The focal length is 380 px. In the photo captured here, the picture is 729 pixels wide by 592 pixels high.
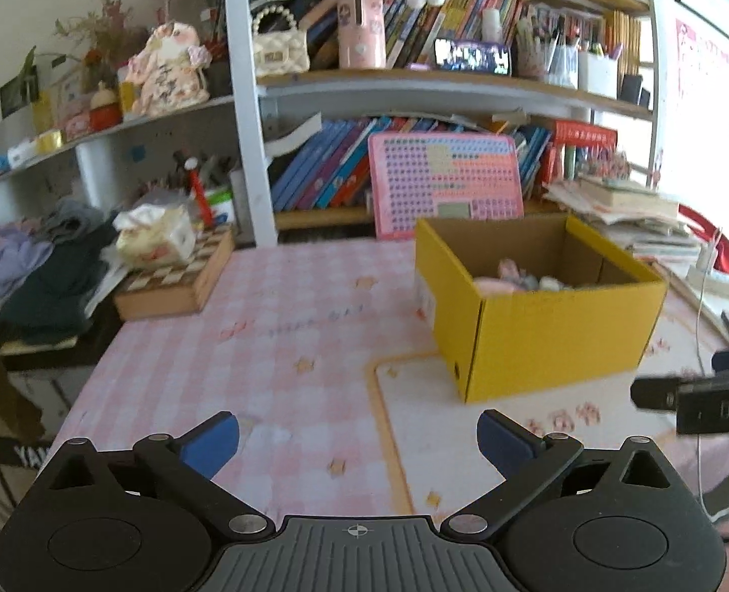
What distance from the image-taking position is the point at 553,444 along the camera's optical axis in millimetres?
84

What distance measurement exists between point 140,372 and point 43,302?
0.260 metres

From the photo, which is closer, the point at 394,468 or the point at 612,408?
the point at 394,468

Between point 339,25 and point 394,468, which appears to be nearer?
point 394,468

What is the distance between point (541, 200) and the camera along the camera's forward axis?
0.805m

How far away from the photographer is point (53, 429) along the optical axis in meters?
0.902

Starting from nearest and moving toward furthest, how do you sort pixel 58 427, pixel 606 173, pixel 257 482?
pixel 257 482 < pixel 606 173 < pixel 58 427

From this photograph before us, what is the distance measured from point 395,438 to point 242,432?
141mm

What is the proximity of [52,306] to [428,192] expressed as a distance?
2.296 ft

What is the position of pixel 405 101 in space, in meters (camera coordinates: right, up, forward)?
(0.101, 0.478, 0.827)

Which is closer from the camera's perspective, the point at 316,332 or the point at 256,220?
the point at 316,332

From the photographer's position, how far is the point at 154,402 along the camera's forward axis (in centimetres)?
35.0

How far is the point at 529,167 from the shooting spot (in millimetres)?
779

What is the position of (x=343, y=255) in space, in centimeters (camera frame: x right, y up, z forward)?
(-3.7, 7.1, 65.7)

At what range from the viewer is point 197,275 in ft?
1.677

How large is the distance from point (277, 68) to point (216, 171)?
313 millimetres

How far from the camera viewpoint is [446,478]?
26.9 centimetres

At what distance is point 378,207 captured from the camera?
0.699m

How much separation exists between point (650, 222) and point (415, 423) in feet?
2.105

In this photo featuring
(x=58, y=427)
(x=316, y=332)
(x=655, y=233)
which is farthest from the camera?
(x=58, y=427)

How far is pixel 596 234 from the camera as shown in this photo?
16.58 inches

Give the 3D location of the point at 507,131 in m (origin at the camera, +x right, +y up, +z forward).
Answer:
(0.321, 0.374, 0.744)

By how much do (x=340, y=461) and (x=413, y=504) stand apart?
0.073 m
